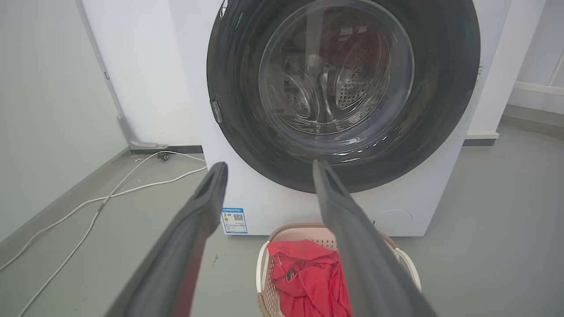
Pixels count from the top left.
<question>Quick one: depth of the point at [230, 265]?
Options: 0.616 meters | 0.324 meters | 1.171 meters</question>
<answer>0.616 meters</answer>
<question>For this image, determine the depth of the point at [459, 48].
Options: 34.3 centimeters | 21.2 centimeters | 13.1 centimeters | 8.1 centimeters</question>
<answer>34.3 centimeters</answer>
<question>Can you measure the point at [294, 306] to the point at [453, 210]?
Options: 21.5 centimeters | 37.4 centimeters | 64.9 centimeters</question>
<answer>64.9 centimeters</answer>
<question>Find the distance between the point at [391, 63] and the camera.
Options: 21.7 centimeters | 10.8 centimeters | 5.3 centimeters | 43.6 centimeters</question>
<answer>43.6 centimeters</answer>
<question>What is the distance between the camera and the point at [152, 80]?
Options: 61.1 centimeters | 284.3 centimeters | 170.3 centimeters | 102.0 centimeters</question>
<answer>102.0 centimeters</answer>
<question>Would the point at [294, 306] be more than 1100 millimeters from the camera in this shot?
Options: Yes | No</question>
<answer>No</answer>
